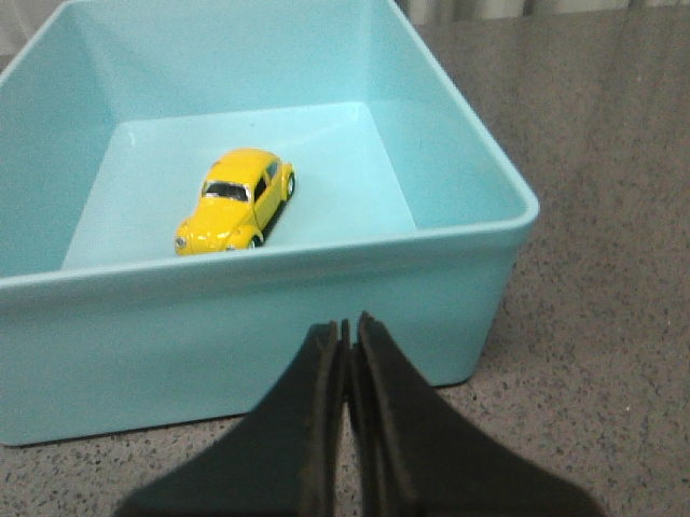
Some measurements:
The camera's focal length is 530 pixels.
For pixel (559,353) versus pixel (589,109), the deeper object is pixel (589,109).
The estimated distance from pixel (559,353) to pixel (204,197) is 216 mm.
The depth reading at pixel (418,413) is 80 mm.
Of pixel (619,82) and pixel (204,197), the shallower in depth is pixel (204,197).
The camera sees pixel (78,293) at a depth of 173 mm.
